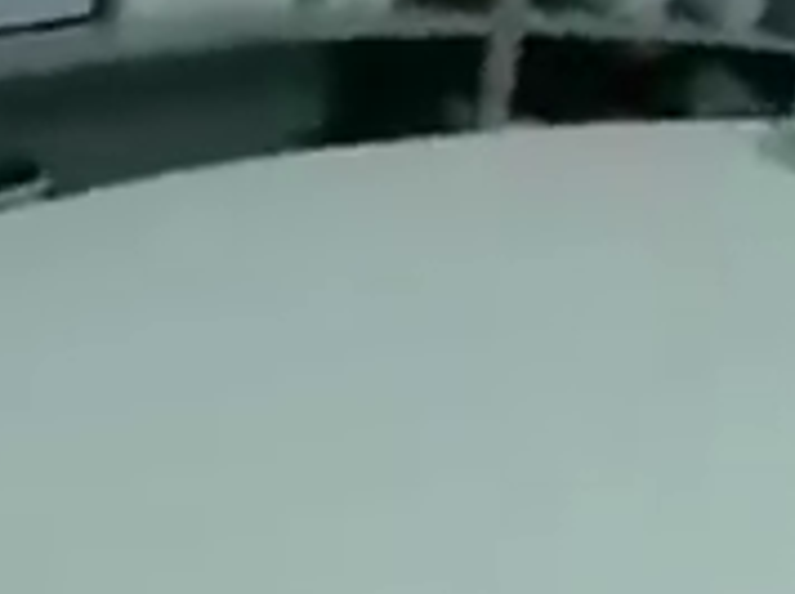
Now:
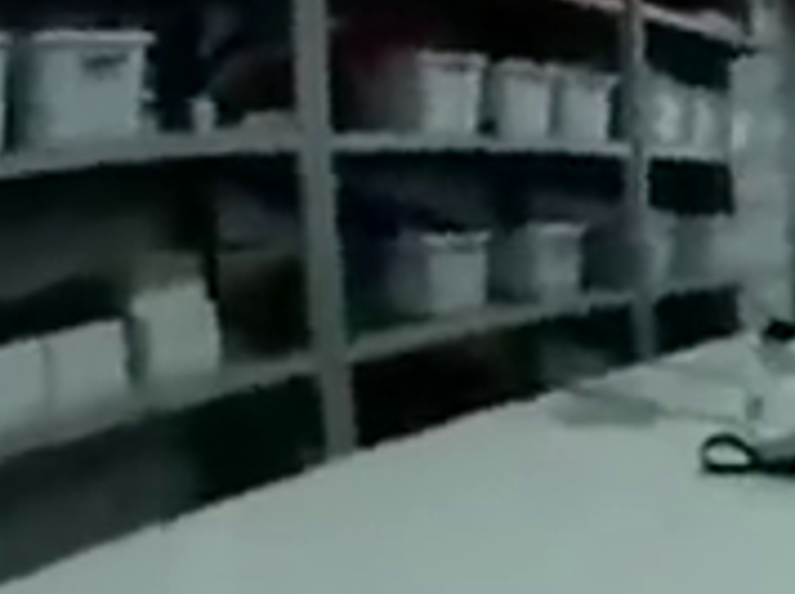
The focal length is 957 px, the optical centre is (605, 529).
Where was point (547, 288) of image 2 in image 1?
[729, 16]
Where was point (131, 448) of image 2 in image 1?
[276, 67]
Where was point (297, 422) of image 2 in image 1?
[451, 76]
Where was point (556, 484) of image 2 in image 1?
[749, 212]
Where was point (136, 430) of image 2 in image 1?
[289, 51]
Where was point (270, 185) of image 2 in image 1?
out of view
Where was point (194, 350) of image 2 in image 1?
out of view
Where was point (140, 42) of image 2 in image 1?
out of view
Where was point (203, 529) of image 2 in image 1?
[394, 162]
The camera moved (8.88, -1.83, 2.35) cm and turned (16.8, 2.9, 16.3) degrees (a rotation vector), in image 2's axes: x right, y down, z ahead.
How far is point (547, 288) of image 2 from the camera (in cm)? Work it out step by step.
Same point in image 1: (729, 16)
Lens distortion: too large to triangulate
Depth by eye ≈ 322.3 cm
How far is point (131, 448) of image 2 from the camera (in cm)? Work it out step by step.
Same point in image 1: (276, 67)
Lens distortion: too large to triangulate
Depth by eye ≈ 246.7 cm
